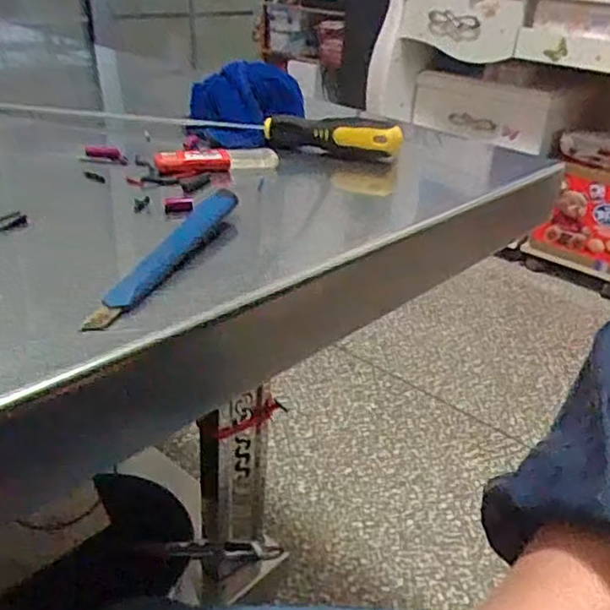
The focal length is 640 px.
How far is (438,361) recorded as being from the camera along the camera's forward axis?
147.7cm

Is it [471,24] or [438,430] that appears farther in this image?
[471,24]

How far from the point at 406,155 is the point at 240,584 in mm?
565

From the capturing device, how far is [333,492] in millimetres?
1108

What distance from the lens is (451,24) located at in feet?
6.259

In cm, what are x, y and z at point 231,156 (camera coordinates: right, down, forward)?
(-5.2, -10.5, 45.4)

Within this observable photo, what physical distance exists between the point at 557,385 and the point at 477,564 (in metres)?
0.589

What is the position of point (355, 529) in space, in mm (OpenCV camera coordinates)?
(81, 363, 1039)

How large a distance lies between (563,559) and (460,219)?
0.243 meters

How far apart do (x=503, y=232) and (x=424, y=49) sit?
173.1 cm

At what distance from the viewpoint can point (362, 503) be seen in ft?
3.576

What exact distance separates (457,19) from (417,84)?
9.89 inches

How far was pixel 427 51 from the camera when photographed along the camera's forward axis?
203.8 cm

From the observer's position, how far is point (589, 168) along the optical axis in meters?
1.821

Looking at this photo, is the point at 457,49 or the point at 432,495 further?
the point at 457,49

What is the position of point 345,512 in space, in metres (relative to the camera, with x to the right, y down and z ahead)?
(0.067, 0.346, 1.072)

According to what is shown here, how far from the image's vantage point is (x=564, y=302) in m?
1.814

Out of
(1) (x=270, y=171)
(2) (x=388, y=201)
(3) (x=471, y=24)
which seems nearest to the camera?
(1) (x=270, y=171)

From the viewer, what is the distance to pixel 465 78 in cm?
199.2

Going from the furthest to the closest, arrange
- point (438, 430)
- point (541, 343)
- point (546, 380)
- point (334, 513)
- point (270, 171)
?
point (541, 343) > point (546, 380) > point (438, 430) > point (334, 513) > point (270, 171)

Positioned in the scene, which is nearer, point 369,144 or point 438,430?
point 369,144

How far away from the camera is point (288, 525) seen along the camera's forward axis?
1.036 meters

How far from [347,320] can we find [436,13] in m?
1.810
